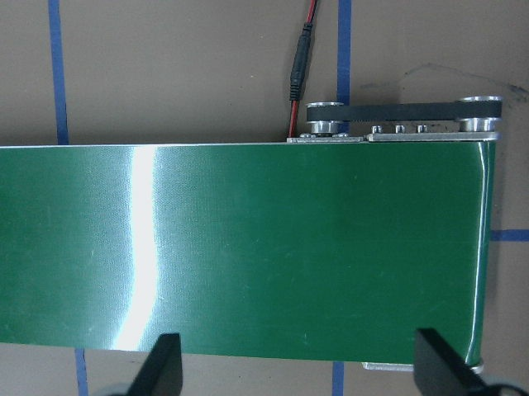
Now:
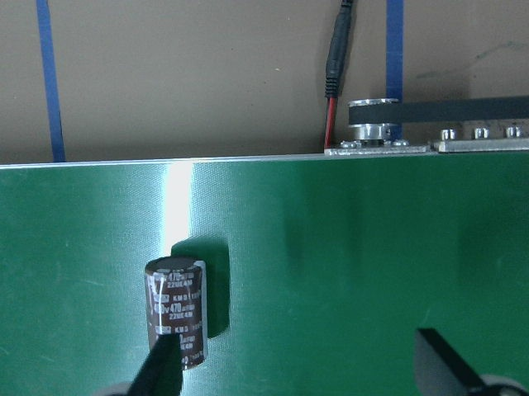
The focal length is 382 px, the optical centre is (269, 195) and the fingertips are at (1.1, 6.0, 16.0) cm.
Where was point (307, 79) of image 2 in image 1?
[276, 85]
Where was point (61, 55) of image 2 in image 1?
[69, 57]
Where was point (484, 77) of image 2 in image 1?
[411, 89]
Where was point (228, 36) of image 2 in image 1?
[213, 48]
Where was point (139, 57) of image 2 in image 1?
[137, 61]
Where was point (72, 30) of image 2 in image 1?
[80, 36]
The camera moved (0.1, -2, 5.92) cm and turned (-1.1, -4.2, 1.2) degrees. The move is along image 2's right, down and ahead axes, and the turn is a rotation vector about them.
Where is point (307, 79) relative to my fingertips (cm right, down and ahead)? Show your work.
Match in image 1: (276, 85)
Lens distortion: small
Without the rotation = (276, 85) rotated by (1.1, 4.2, -1.2) degrees = (302, 76)
Shift in x = 302 - 307 = -5 px, too small to triangulate
Depth by eye ~ 24.5 cm
Right of the camera = (x - centre x) * depth / focal length = (307 - 269) * 24.5 / 382 = 2.4 cm
Down from the camera = (y - centre y) * depth / focal length = (79 - 195) * 24.5 / 382 = -7.4 cm
Offset = (right, down, depth) - fingertips = (2.4, -7.4, 24.5) - (1.1, 6.0, 16.0) = (1.3, -13.4, 8.5) cm
Would closing now pinch that exact spot? no
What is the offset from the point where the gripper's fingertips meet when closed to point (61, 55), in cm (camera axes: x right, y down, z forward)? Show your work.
Match in image 1: (69, 57)
Lens distortion: small
Without the rotation = (69, 57) rotated by (1.1, 4.2, -1.2) degrees = (99, 57)
Shift in x = 99 - 61 = 38 px
Pixels from centre = 99 - 269 = -170 px
Depth = (focal length * move right - pixels from centre * move ahead) / shift = (382 * 0.1 - (-170) * 5.92) / 38 = (38.2 - (-1006.4)) / 38 = 1044.6 / 38 = 27.5 cm
Right of the camera = (x - centre x) * depth / focal length = (61 - 269) * 27.5 / 382 = -15.0 cm
Down from the camera = (y - centre y) * depth / focal length = (55 - 195) * 27.5 / 382 = -10.1 cm
Offset = (right, down, depth) - fingertips = (-15.0, -10.1, 27.5) - (1.1, 6.0, 16.0) = (-16.1, -16.1, 11.5) cm
Would closing now pinch that exact spot? no
